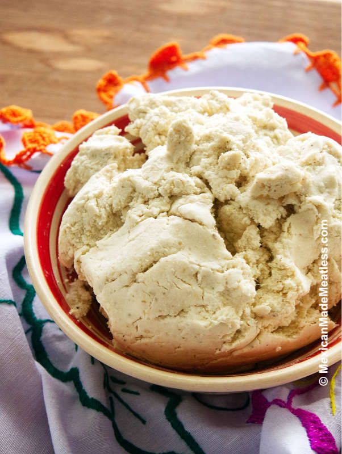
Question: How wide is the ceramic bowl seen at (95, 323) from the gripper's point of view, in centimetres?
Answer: 20.8

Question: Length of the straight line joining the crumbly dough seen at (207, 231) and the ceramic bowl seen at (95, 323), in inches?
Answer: 3.8

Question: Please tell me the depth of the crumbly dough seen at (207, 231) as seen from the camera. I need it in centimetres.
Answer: 41.0

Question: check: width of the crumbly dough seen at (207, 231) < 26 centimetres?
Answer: yes

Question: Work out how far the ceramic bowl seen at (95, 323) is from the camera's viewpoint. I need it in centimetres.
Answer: 45.0

